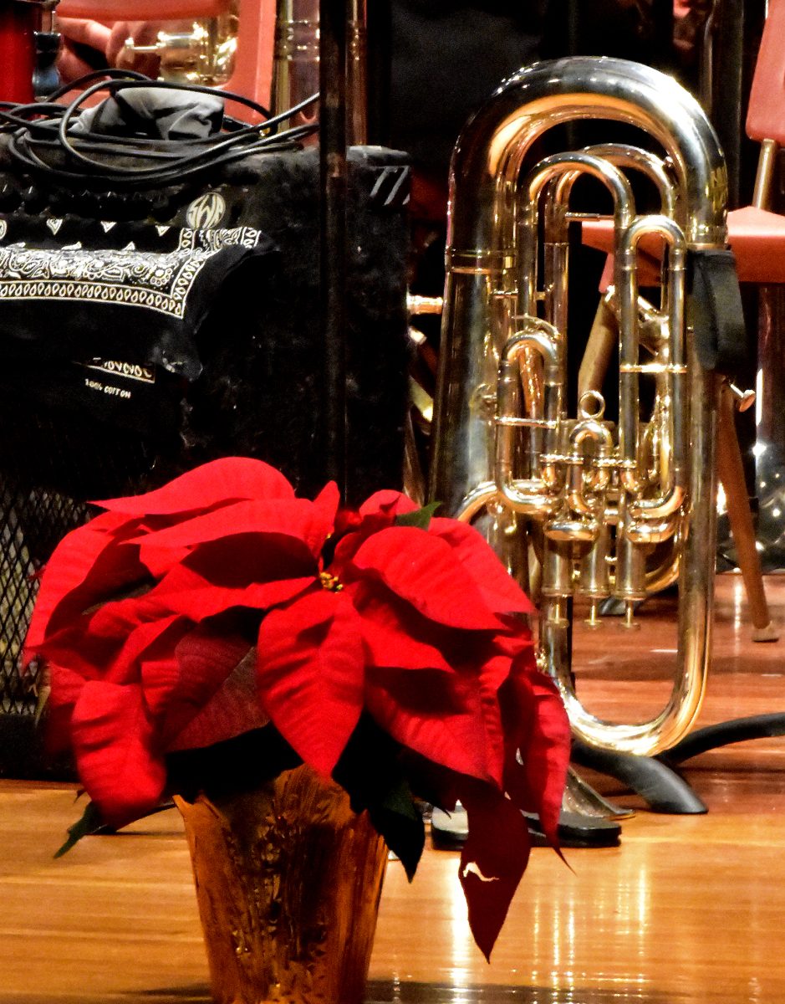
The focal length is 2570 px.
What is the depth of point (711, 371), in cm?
238.1
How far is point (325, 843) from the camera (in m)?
1.81
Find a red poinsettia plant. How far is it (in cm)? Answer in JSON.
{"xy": [303, 663], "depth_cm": 175.1}
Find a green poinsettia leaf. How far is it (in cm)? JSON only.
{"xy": [383, 790], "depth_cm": 178.3}
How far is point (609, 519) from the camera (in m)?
2.46
